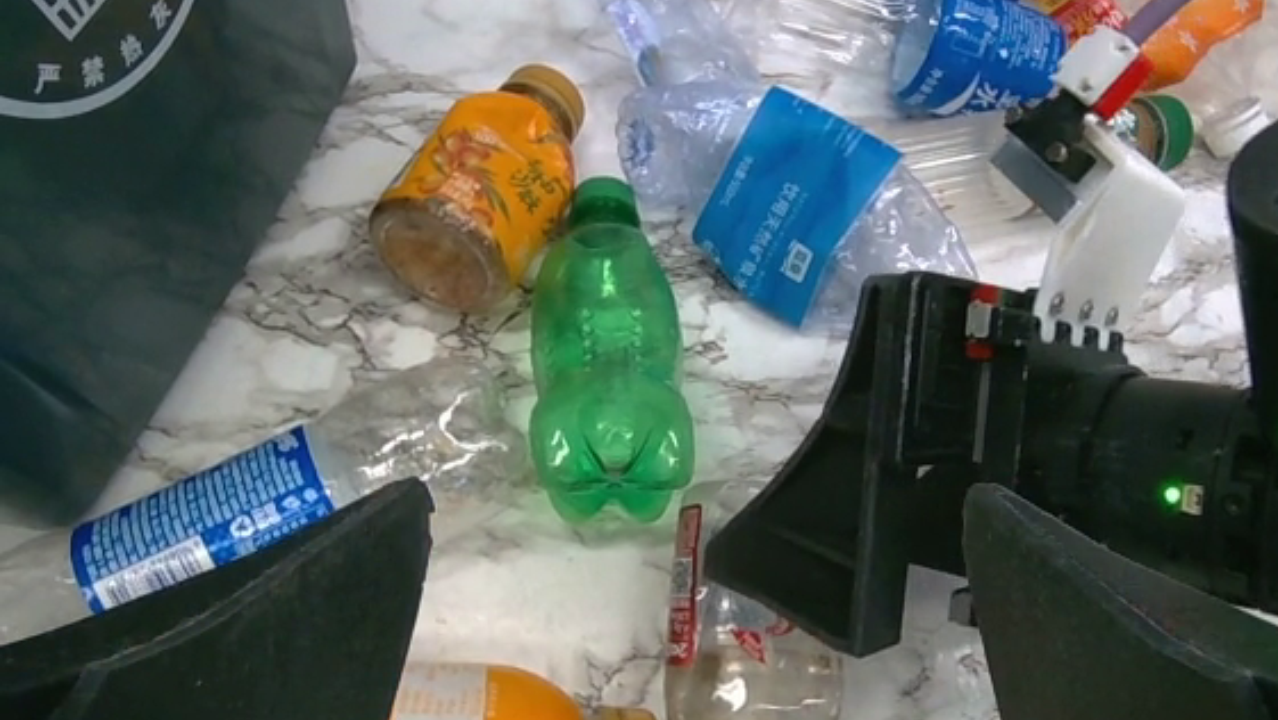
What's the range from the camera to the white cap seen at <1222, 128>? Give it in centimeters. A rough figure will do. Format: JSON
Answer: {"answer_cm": 48}
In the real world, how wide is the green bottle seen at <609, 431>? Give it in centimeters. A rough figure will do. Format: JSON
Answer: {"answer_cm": 6}
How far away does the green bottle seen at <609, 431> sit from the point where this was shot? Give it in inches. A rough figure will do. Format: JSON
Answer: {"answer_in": 12}
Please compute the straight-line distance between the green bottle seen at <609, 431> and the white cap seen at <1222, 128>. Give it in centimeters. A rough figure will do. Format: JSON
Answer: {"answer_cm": 38}
